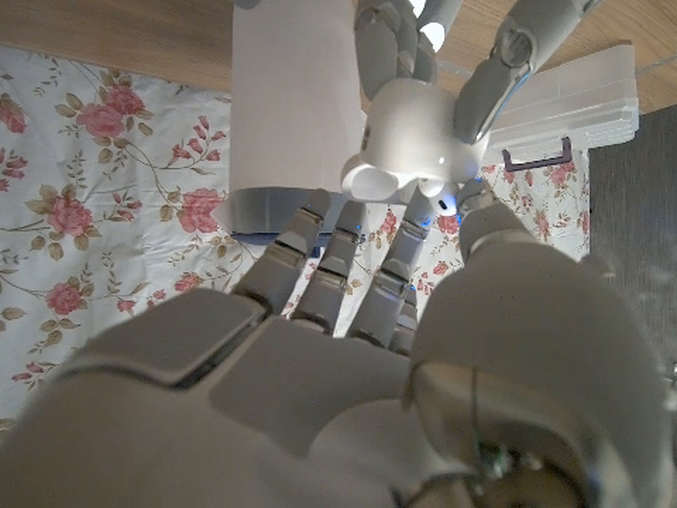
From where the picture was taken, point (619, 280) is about 155.5 cm away.
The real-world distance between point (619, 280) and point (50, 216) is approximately 228.9 cm.
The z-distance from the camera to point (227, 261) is 68.1 cm.
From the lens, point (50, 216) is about 60.3 cm away.
